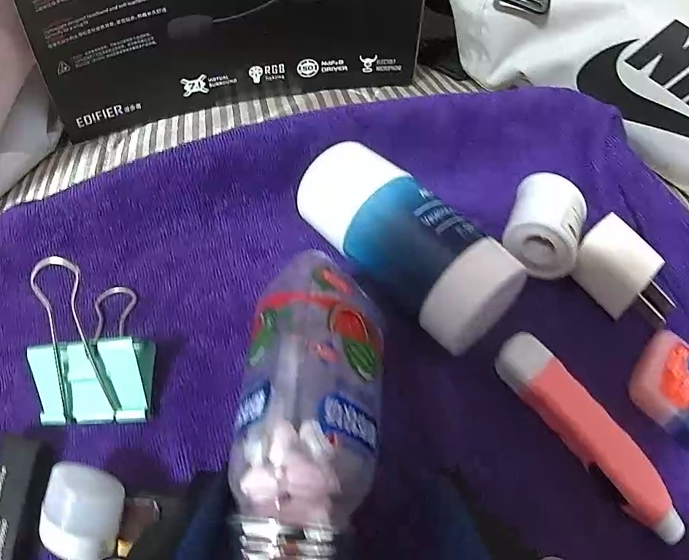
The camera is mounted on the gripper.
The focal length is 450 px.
Question: What distance separates the teal binder clip near (x=93, y=380) from the camera (mm)? No need to be exact. Tell me briefly.
Answer: 120 mm from the camera.

Question: Does the point at (x=94, y=77) appear closer to the camera than the point at (x=27, y=432) in this picture? Reply YES or NO.
Answer: NO

Question: How much distance separates the camera from the point at (x=163, y=397) (mm)? No need to be exact. Answer in a sentence.
Answer: The camera is 129 mm from the point at (x=163, y=397).

Question: What's the distance to the point at (x=314, y=472) from the camera position (mm)? No need to be exact. Tell me briefly.
Answer: Looks like 89 mm.

Question: I'd like to know how much farther the point at (x=581, y=130) is than the point at (x=360, y=274) from where the camera is. Give it in mm. No need to be exact. Tell me briefly.
Answer: Around 26 mm, I think.

Question: Can you tell how far the point at (x=532, y=81) is from the camera (mm)? No need to be exact. Tell me briefly.
Answer: About 224 mm.

